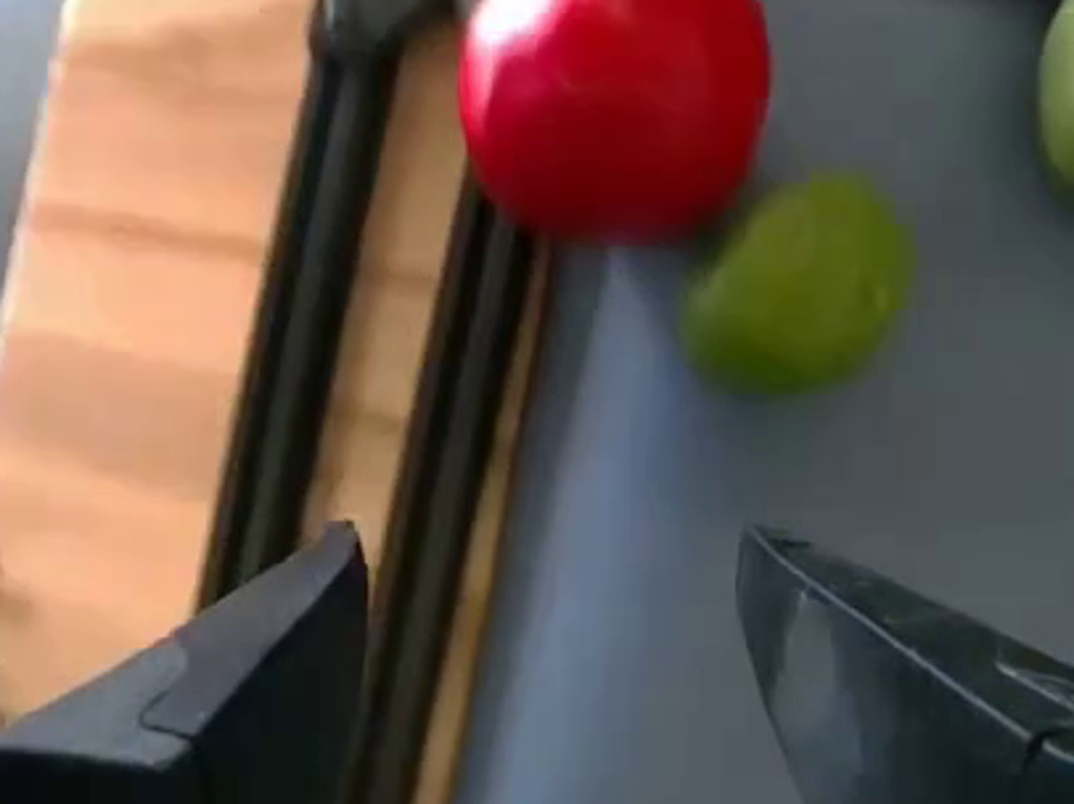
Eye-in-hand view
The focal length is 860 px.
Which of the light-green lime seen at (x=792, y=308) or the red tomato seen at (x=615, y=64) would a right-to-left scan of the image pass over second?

The red tomato.

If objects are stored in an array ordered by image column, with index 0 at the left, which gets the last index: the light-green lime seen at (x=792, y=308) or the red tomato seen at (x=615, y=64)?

The light-green lime.

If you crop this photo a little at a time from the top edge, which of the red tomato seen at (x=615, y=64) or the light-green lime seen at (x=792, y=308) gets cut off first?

The red tomato.

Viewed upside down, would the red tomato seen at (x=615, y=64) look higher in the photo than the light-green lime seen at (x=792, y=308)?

No.

